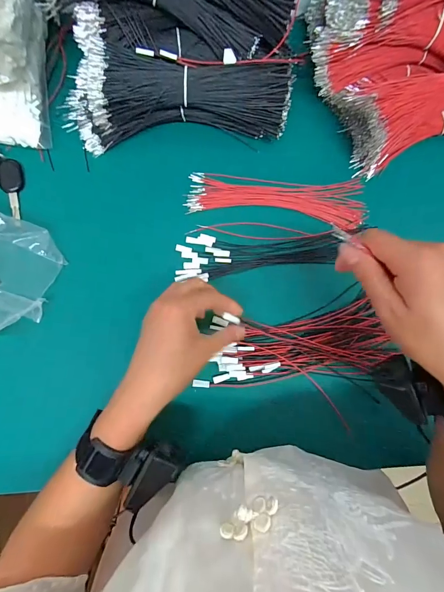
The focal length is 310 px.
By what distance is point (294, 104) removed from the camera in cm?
39.4

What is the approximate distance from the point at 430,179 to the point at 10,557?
0.690 m

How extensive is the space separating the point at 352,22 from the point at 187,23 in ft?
0.599

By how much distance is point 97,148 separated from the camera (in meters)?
0.392

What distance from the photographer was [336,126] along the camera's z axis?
40.7 centimetres

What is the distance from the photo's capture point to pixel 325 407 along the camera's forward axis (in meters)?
0.373

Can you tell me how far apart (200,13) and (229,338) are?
0.349 meters

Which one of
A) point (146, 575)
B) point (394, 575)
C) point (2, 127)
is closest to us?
point (394, 575)

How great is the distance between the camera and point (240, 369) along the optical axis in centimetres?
36.1

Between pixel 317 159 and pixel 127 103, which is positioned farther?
pixel 317 159

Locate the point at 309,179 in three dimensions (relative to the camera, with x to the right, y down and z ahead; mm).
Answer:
(119, -158, 425)

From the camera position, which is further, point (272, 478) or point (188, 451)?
point (188, 451)

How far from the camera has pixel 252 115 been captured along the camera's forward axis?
378mm

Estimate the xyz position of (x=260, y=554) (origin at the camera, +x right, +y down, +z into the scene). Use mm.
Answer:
(23, 157, 190)

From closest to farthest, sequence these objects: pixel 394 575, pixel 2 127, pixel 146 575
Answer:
1. pixel 394 575
2. pixel 146 575
3. pixel 2 127

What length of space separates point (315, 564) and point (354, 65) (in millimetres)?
484

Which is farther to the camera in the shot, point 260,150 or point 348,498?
point 260,150

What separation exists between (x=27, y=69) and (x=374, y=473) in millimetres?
625

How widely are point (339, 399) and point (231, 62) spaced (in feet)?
1.322

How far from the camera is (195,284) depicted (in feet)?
1.081

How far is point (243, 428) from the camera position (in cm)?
37.0

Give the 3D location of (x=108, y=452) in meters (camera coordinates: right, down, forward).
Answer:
(-0.096, 0.132, 0.265)

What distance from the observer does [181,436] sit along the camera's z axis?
34.3 centimetres
